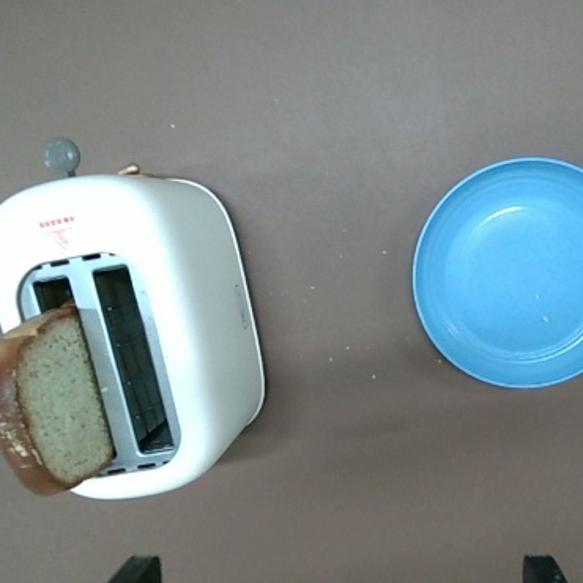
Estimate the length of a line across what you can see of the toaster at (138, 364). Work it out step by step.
Actual size ≈ 21.6 cm
Edge pixels: (91, 175), (169, 488)
Size in pixels = √((169 - 91)² + (488 - 175)²) = 323 px
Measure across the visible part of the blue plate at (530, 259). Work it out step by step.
Actual size ≈ 19.8 cm
Edge pixels: (528, 158), (528, 386)
Size in pixels = 386 - 158 = 228 px
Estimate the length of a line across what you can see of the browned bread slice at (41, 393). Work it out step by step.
Actual size ≈ 10.4 cm
Edge pixels: (22, 323), (67, 487)
Size in pixels = √((67 - 22)² + (487 - 323)²) = 170 px
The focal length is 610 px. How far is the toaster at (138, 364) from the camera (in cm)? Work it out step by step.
Distance from the camera = focal length × actual size / size in pixels = 610 × 21.6 / 323 = 40.8 cm
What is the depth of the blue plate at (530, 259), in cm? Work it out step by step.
Distance from the camera = focal length × actual size / size in pixels = 610 × 19.8 / 228 = 53.0 cm
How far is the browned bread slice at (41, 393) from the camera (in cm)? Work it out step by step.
Distance from the camera = focal length × actual size / size in pixels = 610 × 10.4 / 170 = 37.3 cm
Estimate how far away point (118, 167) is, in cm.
53.8
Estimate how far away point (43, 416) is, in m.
0.36
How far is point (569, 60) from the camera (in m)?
0.51
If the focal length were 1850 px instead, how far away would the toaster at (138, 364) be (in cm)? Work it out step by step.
Distance from the camera = focal length × actual size / size in pixels = 1850 × 21.6 / 323 = 123.7 cm
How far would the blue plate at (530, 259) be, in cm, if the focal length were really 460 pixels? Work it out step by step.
Distance from the camera = focal length × actual size / size in pixels = 460 × 19.8 / 228 = 39.9 cm
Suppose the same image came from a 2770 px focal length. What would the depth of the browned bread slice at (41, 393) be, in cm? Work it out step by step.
Distance from the camera = focal length × actual size / size in pixels = 2770 × 10.4 / 170 = 169.5 cm
